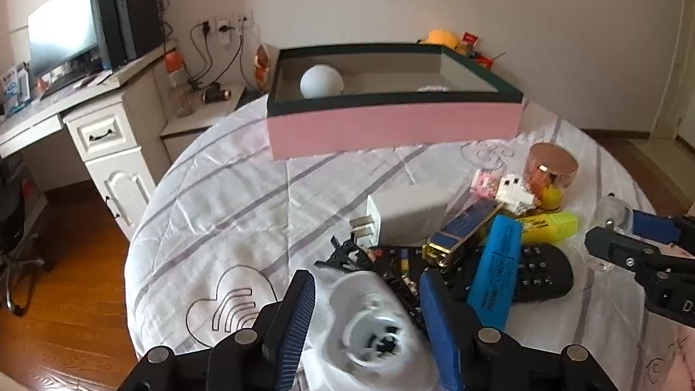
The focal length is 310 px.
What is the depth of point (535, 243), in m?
0.191
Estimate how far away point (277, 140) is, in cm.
27.7
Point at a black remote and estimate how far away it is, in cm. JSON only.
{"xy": [542, 275], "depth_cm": 17.0}
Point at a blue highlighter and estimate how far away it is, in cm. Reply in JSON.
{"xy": [497, 270], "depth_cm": 15.9}
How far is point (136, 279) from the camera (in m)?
0.175
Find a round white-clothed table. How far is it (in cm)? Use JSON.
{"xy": [214, 220], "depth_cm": 21.8}
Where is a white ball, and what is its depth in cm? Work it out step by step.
Pixel: (322, 81)
Edges: (299, 83), (342, 78)
Size in the image = √((342 − 299)² + (83 − 78)²) = 43 px
True size ≈ 4.4 cm
Depth = focal length × true size / size in the image = 310 × 4.4 / 43 = 31.7 cm
